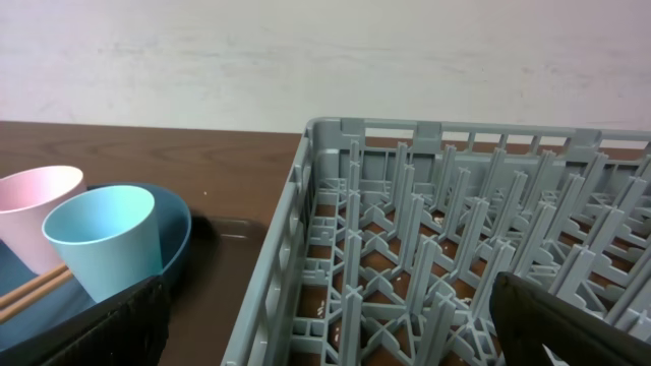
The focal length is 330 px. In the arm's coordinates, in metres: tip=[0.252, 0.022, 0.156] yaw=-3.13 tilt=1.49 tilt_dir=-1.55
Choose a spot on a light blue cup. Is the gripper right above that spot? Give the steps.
Light blue cup: at (100, 229)
Spot straight below the gripper: below the image
Offset right in the image ≈ -0.195 m
Offset up in the image ≈ 0.159 m
Image right, in the arm's axes = (cos(yaw), sin(yaw)) = (cos(-3.13), sin(-3.13)) = (-1.000, -0.012)
Image up, in the arm's axes = (-sin(yaw), cos(yaw)) = (0.012, -1.000)
Move = offset right × image right + offset up × image up = -0.195 × (-1.000, -0.012) + 0.159 × (0.012, -1.000) = (0.197, -0.157) m
Goal = tip + move = (0.252, 0.022) + (0.197, -0.157) = (0.449, -0.135) m
Distance to move = √(0.197² + (-0.157)²) = 0.252 m
Lined up (within 0.02 m)? 0.252 ≥ 0.02, so no
